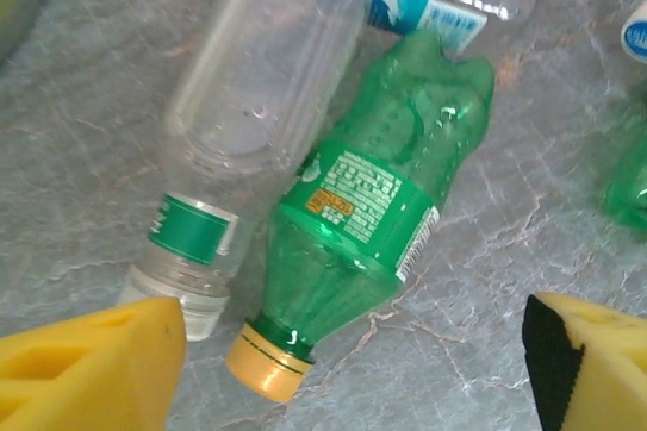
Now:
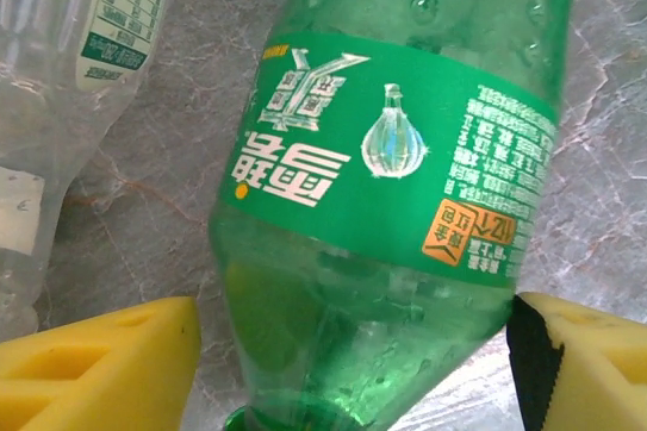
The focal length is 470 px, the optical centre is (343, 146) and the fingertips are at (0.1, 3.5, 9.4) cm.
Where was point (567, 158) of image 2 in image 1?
[514, 248]
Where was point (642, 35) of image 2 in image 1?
[561, 184]
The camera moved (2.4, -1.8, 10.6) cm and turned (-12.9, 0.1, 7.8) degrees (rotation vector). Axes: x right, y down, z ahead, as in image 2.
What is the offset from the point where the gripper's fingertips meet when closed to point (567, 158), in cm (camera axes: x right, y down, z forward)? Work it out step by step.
In image 1: (514, 248)
Lens distortion: small
Corrected for the turn = (514, 248) rotated by (12.9, -0.1, -7.8) degrees = (515, 117)
Parallax in x = 515 - 567 = -52 px
Pixels from centre = 515 - 343 = 172 px
Depth = (focal length * move right - pixels from centre * move ahead) / parallax = (470 * 2.4 - 172 * 10.6) / (-52) = (1128 - 1823.2) / (-52) = -695.2 / (-52) = 13.4 cm
Right of the camera = (x - centre x) * depth / focal length = (567 - 343) * 13.4 / 470 = 6.4 cm
Down from the camera = (y - centre y) * depth / focal length = (158 - 146) * 13.4 / 470 = 0.3 cm
From the fingertips = (right, down, depth) - fingertips = (6.4, 0.3, 13.4) - (0.1, 3.5, 9.4) = (6.3, -3.2, 4.0) cm
Would closing now pinch that exact spot? no
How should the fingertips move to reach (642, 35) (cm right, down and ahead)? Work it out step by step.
In image 1: (561, 184)
Lens distortion: small
Corrected for the turn = (561, 184) rotated by (12.9, -0.1, -7.8) degrees = (559, 47)
Parallax in x = 559 - 642 = -83 px
Pixels from centre = 559 - 343 = 216 px
Depth = (focal length * move right - pixels from centre * move ahead) / parallax = (470 * 2.4 - 216 * 10.6) / (-83) = (1128 - 2289.6) / (-83) = -1161.6 / (-83) = 14.0 cm
Right of the camera = (x - centre x) * depth / focal length = (642 - 343) * 14.0 / 470 = 8.9 cm
Down from the camera = (y - centre y) * depth / focal length = (35 - 146) * 14.0 / 470 = -3.3 cm
From the fingertips = (right, down, depth) - fingertips = (8.9, -3.3, 14.0) - (0.1, 3.5, 9.4) = (8.8, -6.8, 4.6) cm
Would closing now pinch that exact spot? no
